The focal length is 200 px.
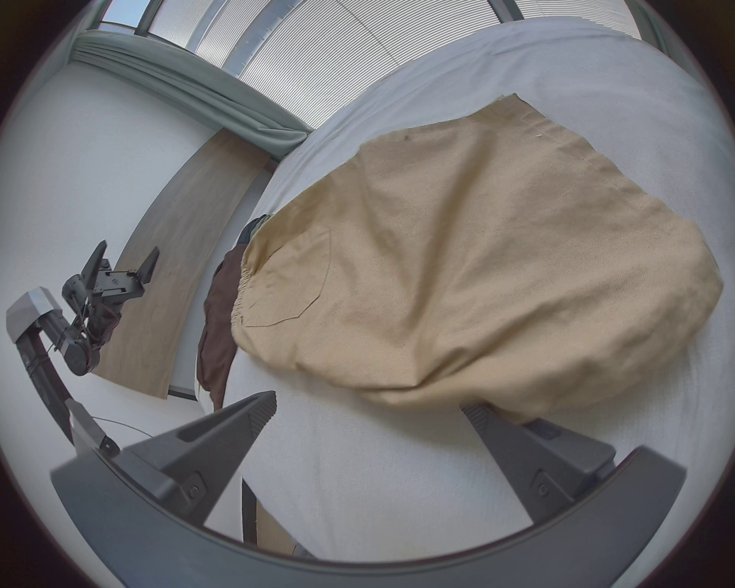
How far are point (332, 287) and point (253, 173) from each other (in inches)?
50.96

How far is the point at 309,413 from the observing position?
168mm

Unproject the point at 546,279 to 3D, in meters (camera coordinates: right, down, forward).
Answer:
(0.093, -0.008, 0.080)

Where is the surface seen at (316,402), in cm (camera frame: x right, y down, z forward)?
(-4.6, 9.9, 16.7)

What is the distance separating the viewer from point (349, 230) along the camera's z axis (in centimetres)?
18.9

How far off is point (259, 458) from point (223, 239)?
1001mm

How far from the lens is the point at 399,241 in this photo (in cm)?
14.4

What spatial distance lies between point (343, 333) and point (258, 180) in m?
1.321

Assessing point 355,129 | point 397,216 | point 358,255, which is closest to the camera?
point 397,216

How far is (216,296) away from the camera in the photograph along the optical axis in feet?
1.407

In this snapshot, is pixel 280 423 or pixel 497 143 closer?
pixel 497 143

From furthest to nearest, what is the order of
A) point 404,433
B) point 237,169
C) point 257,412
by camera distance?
point 237,169
point 404,433
point 257,412

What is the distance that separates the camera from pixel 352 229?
0.187 metres

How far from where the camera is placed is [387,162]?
16.5 centimetres

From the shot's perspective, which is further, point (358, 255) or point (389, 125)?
point (389, 125)

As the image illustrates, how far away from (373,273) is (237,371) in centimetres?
33.7

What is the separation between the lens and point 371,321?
0.138 meters

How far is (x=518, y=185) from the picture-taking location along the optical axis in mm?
109

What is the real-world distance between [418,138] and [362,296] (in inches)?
6.14

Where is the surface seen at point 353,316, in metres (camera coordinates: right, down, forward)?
(-0.010, 0.016, 0.149)

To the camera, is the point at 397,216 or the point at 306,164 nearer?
the point at 397,216

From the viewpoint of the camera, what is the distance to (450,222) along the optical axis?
0.417ft

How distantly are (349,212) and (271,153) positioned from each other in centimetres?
133.8
